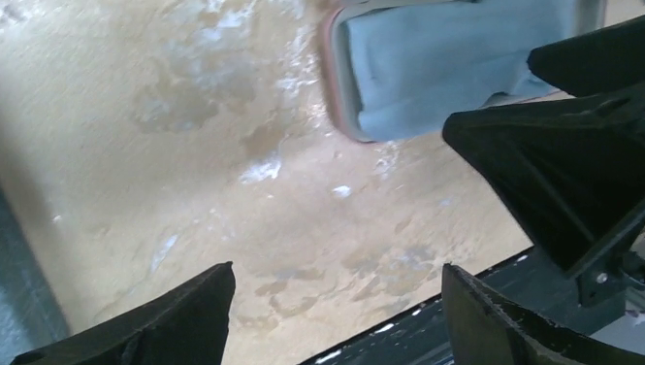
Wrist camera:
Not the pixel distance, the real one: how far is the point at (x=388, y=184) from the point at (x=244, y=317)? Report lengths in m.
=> roughly 0.119 m
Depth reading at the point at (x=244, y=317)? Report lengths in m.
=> roughly 0.254 m
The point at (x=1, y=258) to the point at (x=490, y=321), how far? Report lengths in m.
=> roughly 0.193 m
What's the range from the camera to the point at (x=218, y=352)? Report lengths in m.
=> roughly 0.129 m
